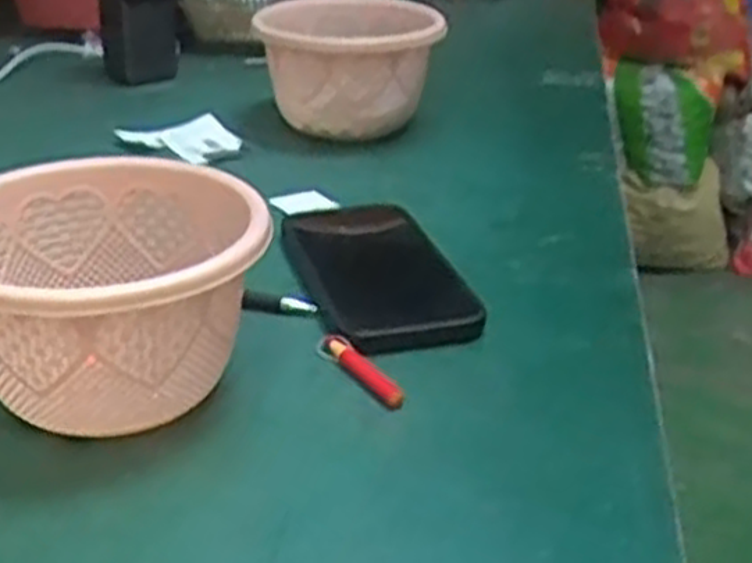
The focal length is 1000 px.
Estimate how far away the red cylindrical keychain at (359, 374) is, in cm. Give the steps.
Edges: (323, 338), (403, 404)
Real size ≈ 5.0 cm
Size in the image = √((403 − 323)² + (404 − 338)²) = 104 px
Depth = focal length × real size / size in the image = 1000 × 5.0 / 104 = 48.1 cm
